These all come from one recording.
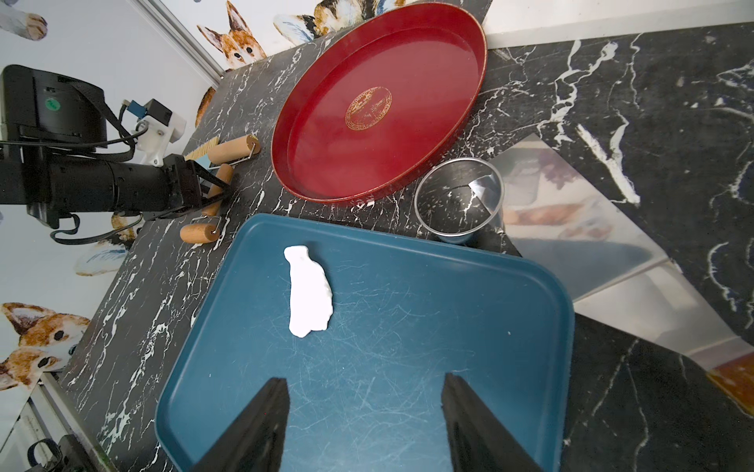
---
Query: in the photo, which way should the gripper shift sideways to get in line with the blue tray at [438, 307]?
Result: Right.
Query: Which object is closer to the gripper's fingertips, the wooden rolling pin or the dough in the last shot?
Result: The dough.
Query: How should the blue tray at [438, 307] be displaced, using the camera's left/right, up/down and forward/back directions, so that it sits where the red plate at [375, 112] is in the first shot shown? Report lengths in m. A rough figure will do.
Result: 0.05 m to the left / 0.21 m up / 0.14 m forward.
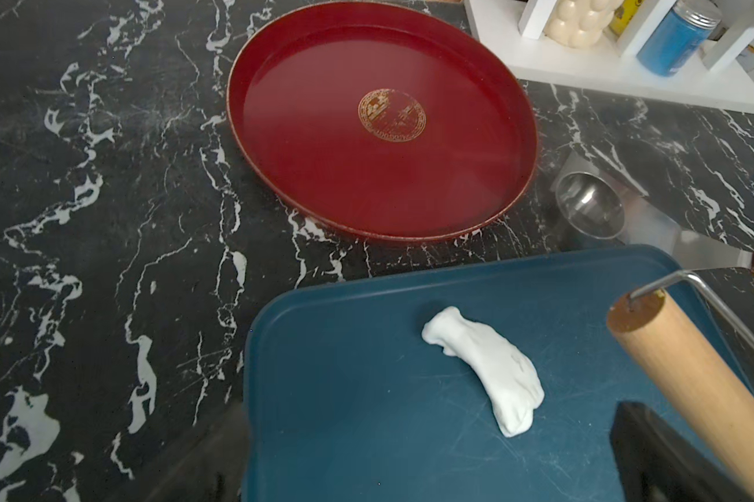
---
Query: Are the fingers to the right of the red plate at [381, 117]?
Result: Yes.
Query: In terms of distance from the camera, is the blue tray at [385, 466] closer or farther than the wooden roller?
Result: Farther.
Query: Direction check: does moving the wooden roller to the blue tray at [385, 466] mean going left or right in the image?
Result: Left.
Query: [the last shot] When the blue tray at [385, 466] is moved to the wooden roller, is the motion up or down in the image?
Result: Up.
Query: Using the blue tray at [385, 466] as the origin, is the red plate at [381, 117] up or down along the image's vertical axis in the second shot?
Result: Up.
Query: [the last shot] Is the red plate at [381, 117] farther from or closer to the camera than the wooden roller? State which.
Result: Farther.
